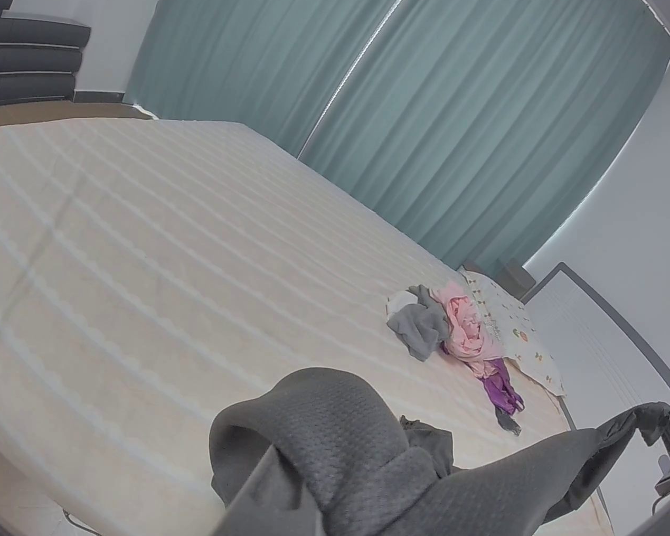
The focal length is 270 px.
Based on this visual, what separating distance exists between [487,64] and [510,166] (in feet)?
2.082

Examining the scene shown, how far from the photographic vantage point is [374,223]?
1.263 metres

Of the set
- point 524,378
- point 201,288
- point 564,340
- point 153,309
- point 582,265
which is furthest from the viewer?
point 582,265

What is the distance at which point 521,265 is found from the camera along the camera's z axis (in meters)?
1.711

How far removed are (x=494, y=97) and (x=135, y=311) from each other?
6.174 feet

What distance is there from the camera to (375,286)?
761 millimetres

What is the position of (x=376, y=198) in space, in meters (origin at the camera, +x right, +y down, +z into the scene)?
(0.268, -0.446, 1.712)

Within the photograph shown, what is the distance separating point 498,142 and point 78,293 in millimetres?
1917

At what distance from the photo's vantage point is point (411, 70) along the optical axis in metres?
1.332

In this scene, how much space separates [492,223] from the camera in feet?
5.442

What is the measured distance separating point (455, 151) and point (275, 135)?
1138 mm

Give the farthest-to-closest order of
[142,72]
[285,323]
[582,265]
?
[142,72] > [582,265] > [285,323]

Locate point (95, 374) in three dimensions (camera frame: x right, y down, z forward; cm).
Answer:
(-26.4, 11.9, 23.0)

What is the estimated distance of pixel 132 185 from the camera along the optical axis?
0.483m

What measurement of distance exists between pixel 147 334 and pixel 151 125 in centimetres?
80.7

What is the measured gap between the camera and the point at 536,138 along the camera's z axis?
1.347 metres

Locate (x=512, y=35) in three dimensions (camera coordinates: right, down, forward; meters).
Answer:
(1.043, -1.349, 1.102)

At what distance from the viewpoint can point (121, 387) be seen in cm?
24.0

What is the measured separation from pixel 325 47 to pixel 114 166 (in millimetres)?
1457

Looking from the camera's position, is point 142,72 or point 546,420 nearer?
point 546,420

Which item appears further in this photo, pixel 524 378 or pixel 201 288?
pixel 524 378

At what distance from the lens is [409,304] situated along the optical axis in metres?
0.695

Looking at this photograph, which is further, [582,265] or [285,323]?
[582,265]
